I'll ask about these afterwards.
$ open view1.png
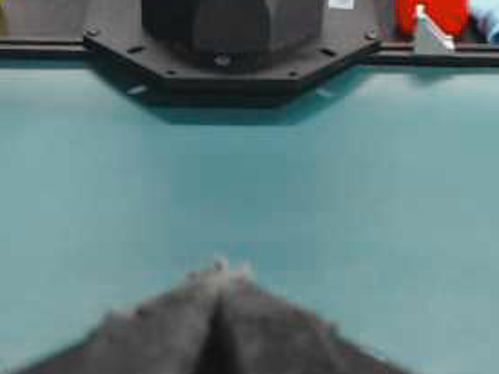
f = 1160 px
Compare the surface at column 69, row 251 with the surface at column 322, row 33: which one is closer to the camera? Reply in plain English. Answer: Comparing how far the surface at column 69, row 251 and the surface at column 322, row 33 are from the camera, the nearer is the surface at column 69, row 251.
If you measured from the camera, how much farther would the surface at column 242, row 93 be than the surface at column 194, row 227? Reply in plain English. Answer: From the viewpoint, the surface at column 242, row 93 is farther than the surface at column 194, row 227 by approximately 9.6 centimeters.
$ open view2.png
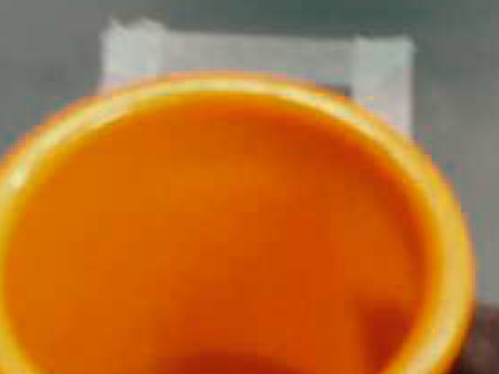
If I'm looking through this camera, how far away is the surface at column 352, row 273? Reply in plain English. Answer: The picture puts the surface at column 352, row 273 at a depth of 14.9 centimeters.
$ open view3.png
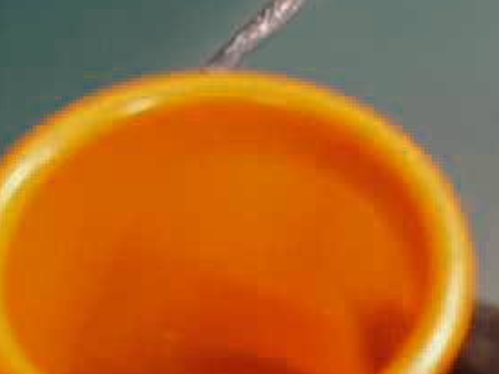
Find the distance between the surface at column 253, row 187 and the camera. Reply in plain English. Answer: The surface at column 253, row 187 has a depth from the camera of 14.8 centimeters.
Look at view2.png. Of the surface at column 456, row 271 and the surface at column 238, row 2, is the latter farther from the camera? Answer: yes
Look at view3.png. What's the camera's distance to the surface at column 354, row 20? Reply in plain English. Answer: The surface at column 354, row 20 appears at a camera distance of 25.6 centimeters.
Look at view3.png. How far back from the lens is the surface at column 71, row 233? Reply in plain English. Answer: The camera's distance to the surface at column 71, row 233 comes out to 14.3 centimeters.
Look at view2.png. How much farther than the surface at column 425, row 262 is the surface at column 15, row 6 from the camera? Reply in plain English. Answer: Compared with the surface at column 425, row 262, the surface at column 15, row 6 is farther from the lens by 11.9 centimeters.
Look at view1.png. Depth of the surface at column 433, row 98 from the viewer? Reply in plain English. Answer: Relative to the camera, the surface at column 433, row 98 sits at a depth of 67.8 centimeters.
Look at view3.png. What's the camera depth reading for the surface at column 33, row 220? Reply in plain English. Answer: Seen from the camera, the surface at column 33, row 220 lies at a depth of 13.3 centimeters.
